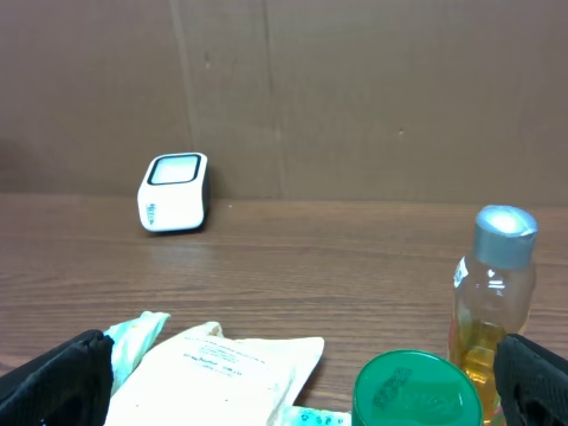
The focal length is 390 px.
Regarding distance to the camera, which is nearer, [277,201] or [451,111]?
[451,111]

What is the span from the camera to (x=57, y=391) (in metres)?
0.078

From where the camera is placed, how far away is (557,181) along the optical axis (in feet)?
1.772

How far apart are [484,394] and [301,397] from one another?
13.6 cm

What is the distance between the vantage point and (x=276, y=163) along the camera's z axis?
639 millimetres

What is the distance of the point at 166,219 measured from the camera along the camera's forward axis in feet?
1.816

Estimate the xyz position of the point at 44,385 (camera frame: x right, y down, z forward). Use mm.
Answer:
(-45, 32, 75)

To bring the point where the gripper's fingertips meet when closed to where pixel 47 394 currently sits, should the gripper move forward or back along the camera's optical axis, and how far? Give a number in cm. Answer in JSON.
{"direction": "back", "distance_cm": 1.9}

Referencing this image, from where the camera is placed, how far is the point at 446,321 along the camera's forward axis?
0.360 m

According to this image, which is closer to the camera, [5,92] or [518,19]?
[518,19]

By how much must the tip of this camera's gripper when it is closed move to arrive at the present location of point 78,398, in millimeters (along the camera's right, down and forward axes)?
(-51, 5, -9)

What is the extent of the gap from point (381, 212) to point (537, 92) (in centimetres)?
27.1

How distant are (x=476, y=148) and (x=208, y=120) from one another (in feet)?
1.377

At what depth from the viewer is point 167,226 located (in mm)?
556

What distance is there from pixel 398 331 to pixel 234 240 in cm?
26.7

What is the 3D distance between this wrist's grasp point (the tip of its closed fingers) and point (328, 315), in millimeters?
300

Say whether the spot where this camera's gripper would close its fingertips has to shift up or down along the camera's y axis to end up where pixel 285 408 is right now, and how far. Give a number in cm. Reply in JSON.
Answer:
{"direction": "down", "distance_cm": 10.4}

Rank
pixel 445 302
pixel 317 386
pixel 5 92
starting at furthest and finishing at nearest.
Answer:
pixel 5 92 > pixel 445 302 > pixel 317 386

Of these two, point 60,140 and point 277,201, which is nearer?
point 277,201

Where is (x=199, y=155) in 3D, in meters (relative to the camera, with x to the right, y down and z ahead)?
(-0.134, -0.092, 0.625)

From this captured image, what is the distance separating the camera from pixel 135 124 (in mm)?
673

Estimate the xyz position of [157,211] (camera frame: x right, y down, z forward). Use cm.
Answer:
(-17.5, -0.3, 55.1)

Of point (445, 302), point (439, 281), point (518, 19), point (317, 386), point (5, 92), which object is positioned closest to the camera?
point (317, 386)

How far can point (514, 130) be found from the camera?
0.526 meters

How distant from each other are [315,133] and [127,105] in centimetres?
32.3

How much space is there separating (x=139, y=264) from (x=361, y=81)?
0.396m

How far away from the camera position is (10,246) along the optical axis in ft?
1.893
